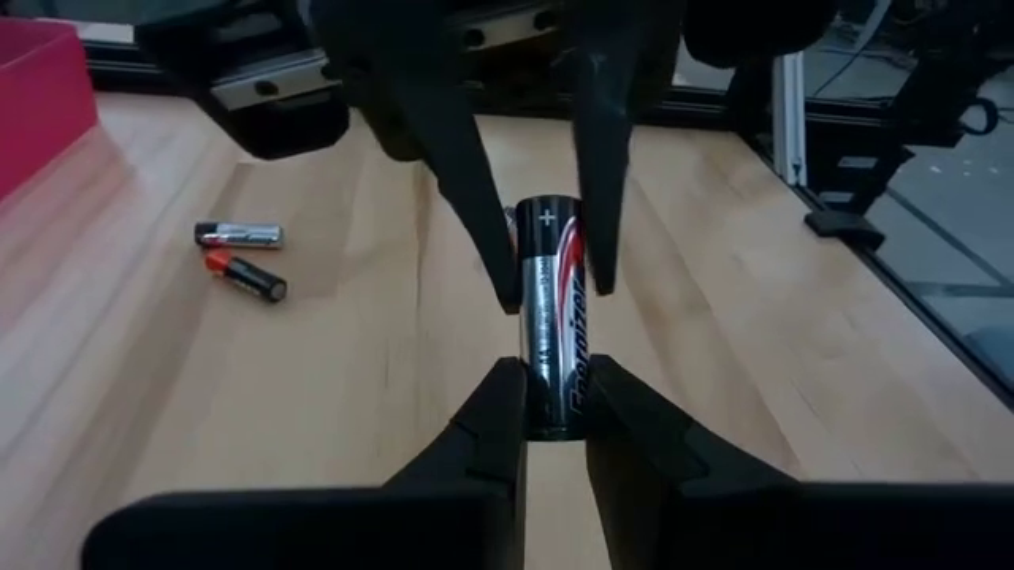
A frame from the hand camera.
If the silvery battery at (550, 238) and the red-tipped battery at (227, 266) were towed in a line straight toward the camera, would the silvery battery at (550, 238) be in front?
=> Yes.
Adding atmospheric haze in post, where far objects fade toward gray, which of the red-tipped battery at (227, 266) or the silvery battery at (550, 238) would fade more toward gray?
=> The red-tipped battery.
